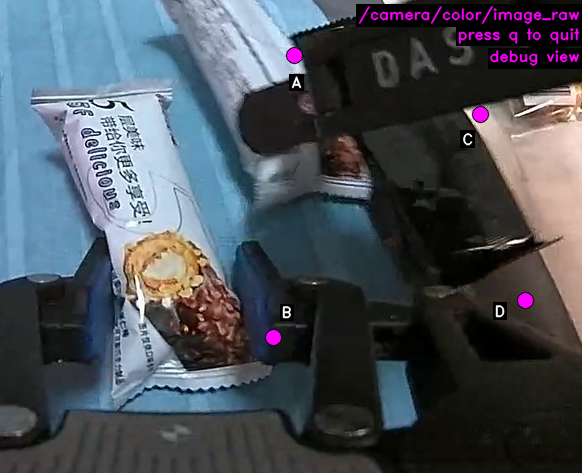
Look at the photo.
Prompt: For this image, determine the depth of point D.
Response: approximately 7.4 inches

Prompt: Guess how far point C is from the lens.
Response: approximately 9.1 inches

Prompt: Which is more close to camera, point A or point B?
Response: point B

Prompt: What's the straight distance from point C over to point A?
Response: approximately 3.7 inches

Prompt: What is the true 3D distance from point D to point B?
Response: approximately 4.5 inches

